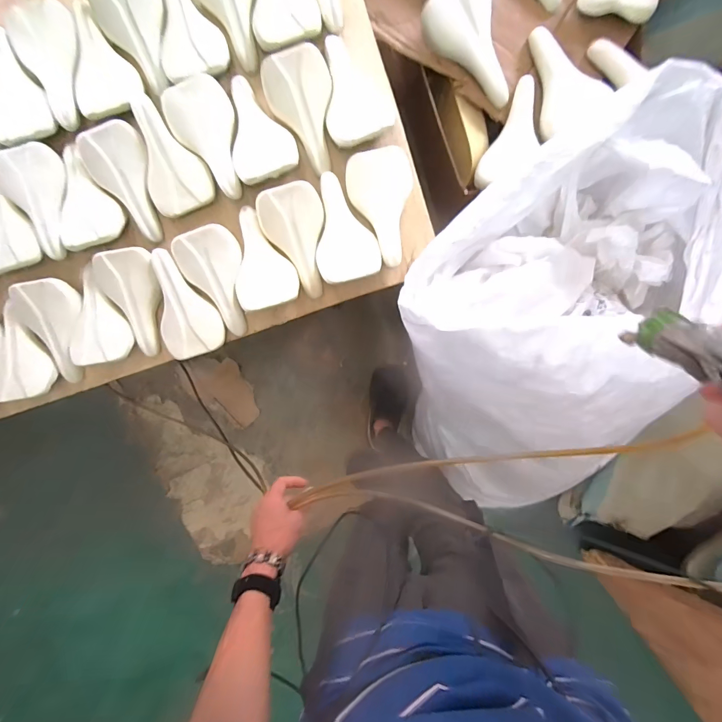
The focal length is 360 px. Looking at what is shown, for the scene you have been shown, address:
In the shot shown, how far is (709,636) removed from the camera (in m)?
1.099

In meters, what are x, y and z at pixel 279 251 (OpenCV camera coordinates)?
(-0.167, -0.224, 0.748)

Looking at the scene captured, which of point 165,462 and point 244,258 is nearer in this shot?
point 244,258

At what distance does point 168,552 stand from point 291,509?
1802 millimetres

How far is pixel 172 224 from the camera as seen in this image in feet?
2.590

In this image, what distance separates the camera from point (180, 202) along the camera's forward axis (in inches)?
29.04

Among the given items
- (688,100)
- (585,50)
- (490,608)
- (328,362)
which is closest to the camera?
(490,608)

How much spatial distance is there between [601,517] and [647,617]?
56.2 cm

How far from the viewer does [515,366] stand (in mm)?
589

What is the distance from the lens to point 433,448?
1024 mm

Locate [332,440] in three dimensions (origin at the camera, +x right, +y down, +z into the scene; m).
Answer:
(-0.101, 0.284, 1.299)

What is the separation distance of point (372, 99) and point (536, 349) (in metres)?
0.592

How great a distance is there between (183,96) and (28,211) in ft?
1.303

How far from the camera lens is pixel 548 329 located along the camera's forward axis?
1.793ft

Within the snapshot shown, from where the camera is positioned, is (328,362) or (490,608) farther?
(328,362)

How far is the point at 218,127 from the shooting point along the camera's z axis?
729mm

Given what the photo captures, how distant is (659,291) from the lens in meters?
0.843

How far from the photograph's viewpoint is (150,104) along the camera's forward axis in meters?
0.721

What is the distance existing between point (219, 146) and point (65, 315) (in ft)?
1.563

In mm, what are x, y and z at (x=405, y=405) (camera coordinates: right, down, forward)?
(158, 159, 1282)

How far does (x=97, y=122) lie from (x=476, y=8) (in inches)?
32.68

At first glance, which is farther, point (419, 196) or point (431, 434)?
point (431, 434)

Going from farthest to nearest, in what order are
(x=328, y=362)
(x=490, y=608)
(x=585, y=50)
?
(x=328, y=362)
(x=585, y=50)
(x=490, y=608)
